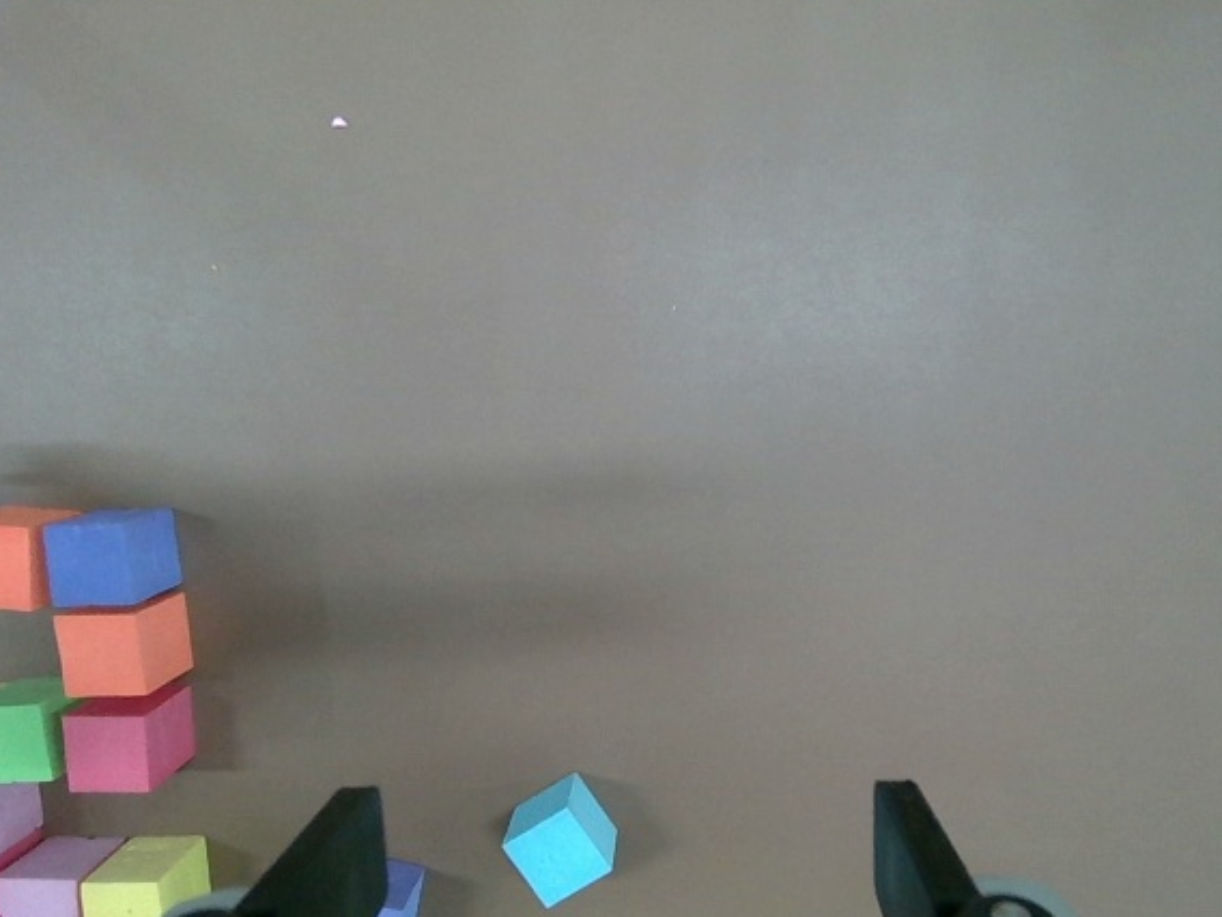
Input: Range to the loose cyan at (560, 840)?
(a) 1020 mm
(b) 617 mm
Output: (b)
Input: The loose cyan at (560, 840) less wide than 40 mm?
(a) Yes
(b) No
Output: (b)
